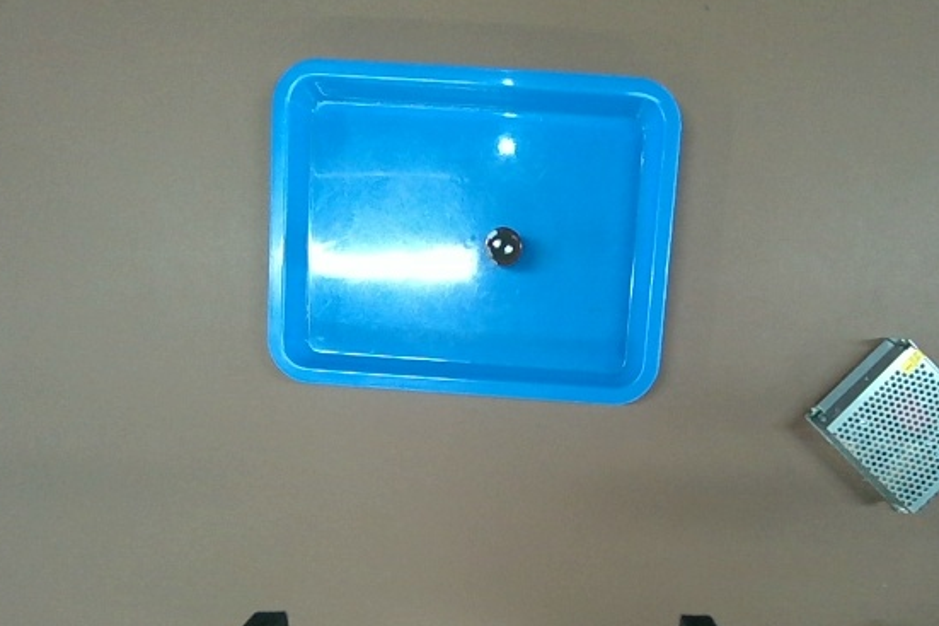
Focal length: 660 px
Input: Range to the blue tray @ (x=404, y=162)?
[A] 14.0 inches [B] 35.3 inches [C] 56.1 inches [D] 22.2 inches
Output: [D] 22.2 inches
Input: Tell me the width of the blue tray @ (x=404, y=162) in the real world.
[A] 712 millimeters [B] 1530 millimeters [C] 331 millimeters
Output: [C] 331 millimeters
